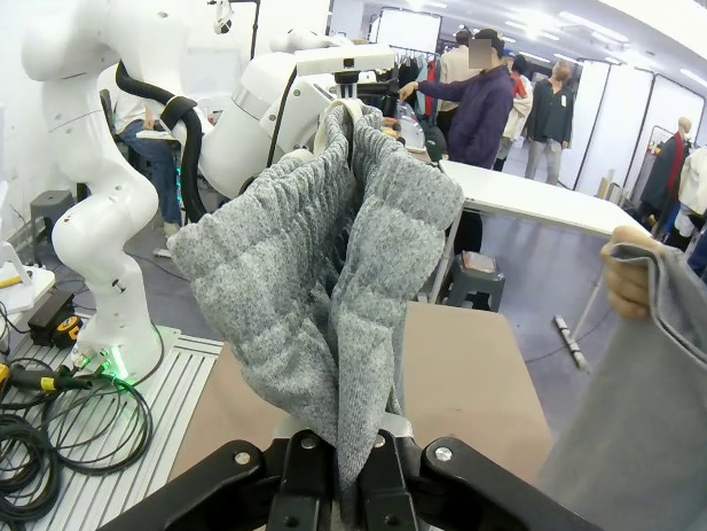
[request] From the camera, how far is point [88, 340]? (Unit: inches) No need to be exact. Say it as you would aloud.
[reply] twenty-nine inches
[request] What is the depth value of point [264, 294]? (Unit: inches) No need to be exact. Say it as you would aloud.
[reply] four inches
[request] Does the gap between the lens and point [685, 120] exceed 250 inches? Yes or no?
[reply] no
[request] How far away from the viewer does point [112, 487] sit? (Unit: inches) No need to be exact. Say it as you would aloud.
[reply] twenty-two inches
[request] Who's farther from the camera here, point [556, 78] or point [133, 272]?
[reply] point [556, 78]
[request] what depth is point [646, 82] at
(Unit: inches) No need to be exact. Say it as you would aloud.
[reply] one hundred fifty inches
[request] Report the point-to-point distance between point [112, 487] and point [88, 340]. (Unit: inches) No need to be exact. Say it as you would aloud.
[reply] thirteen inches
